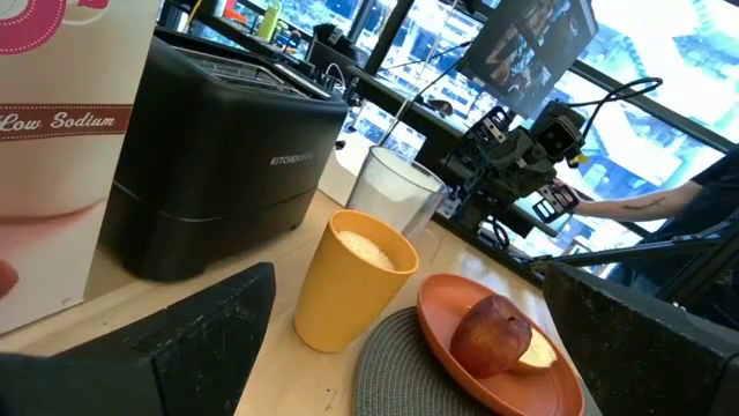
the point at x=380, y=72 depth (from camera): 48.7 inches
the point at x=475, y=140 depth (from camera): 23.0 inches
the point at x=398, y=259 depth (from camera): 12.7 inches
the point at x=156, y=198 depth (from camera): 10.4 inches
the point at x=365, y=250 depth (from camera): 12.5 inches
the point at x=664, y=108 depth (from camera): 117.0 inches
